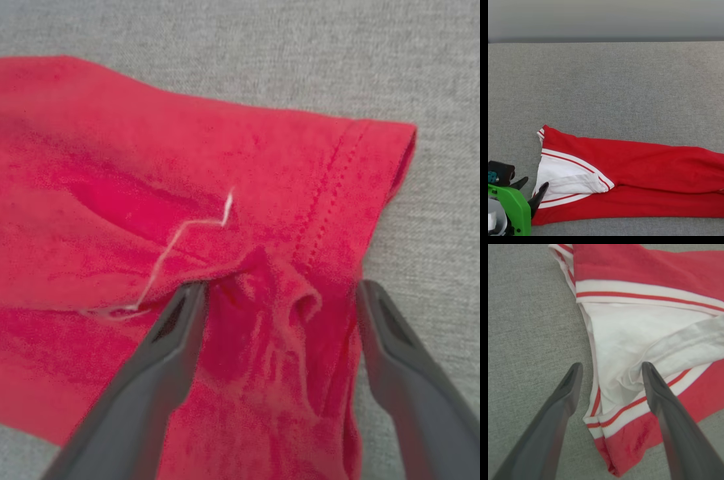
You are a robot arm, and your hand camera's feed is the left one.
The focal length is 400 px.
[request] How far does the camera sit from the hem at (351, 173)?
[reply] approximately 0.11 m
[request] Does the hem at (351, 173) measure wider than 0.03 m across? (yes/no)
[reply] no
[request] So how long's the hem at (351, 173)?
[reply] approximately 0.04 m
